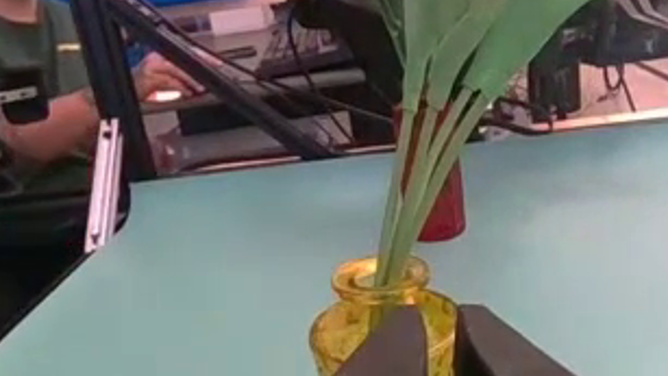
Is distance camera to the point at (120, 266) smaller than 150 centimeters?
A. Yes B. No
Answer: A
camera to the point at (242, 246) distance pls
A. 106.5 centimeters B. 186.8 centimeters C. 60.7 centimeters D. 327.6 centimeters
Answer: C
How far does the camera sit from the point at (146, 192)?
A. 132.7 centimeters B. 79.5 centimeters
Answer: B
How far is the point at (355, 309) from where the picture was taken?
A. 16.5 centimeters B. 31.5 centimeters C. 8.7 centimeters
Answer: B
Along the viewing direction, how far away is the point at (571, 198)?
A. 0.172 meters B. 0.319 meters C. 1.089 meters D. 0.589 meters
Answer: D
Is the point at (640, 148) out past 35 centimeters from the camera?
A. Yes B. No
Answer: A
